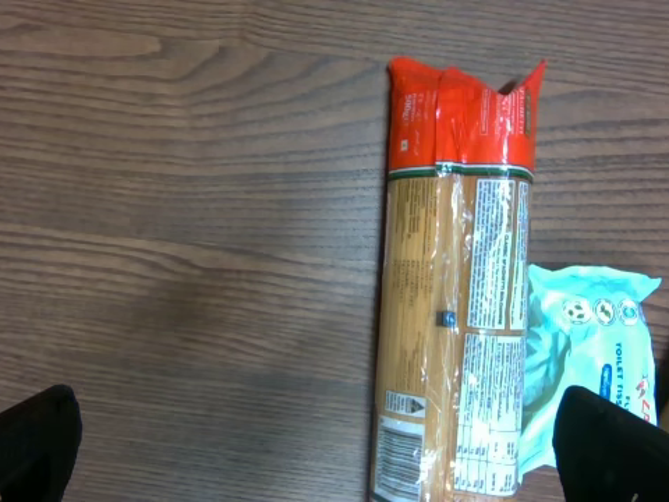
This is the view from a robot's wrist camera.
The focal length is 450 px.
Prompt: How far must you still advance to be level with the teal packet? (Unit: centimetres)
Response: 12.4 cm

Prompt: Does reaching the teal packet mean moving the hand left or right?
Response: right

